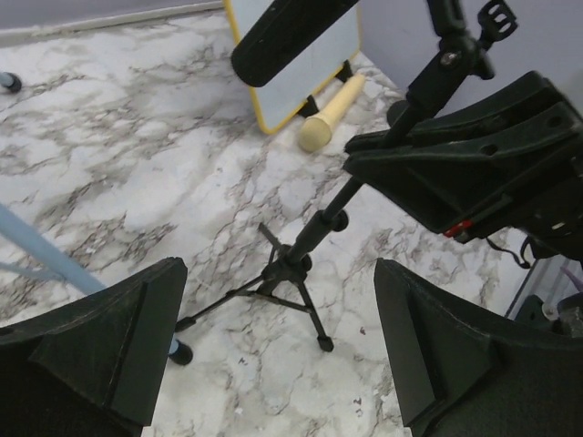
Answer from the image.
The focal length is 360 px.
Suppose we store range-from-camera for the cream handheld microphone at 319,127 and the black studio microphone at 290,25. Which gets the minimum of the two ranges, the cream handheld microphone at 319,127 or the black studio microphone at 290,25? the black studio microphone
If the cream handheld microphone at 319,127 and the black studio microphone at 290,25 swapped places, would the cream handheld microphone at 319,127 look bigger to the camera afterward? yes
